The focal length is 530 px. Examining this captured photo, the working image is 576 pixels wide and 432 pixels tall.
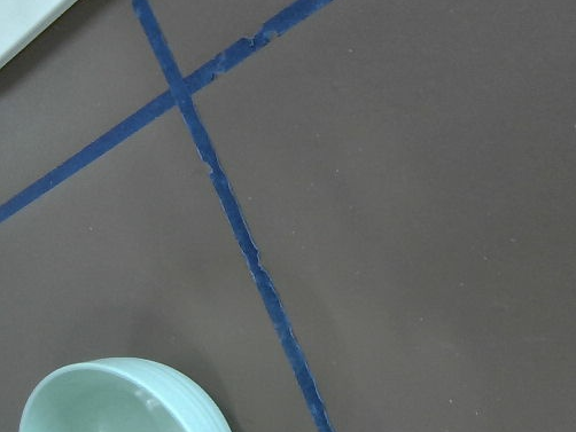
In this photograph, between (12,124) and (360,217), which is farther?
(12,124)

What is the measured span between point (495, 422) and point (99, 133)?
0.27 metres

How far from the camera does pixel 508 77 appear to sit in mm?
224

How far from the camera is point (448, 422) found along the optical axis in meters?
0.25

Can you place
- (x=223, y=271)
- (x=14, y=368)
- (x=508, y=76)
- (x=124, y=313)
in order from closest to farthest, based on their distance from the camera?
(x=508, y=76) → (x=223, y=271) → (x=124, y=313) → (x=14, y=368)

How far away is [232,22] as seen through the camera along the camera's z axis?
0.28 metres

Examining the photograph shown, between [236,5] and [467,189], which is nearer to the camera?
[467,189]

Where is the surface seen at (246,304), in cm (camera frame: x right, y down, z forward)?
(-2.3, 4.9, 29.0)

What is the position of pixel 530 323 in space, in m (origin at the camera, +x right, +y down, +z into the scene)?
(0.107, 0.047, 0.230)

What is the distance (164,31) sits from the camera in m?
0.29

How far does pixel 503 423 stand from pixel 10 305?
32.2 cm

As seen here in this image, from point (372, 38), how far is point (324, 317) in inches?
5.44

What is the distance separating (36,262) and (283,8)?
23.2 centimetres

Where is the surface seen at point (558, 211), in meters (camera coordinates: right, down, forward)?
(0.113, -0.002, 0.221)

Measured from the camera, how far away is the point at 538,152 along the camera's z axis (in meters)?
0.22

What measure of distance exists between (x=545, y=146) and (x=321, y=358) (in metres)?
0.15

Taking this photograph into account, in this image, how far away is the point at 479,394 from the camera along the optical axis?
0.24 meters

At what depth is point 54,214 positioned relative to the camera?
1.126 ft

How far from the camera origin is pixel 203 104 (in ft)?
0.94

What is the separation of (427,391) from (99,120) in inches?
9.35

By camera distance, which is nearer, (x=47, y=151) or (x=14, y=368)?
(x=47, y=151)

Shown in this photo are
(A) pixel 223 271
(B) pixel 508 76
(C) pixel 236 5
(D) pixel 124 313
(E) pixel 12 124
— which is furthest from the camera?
(E) pixel 12 124

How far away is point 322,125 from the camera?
0.26m
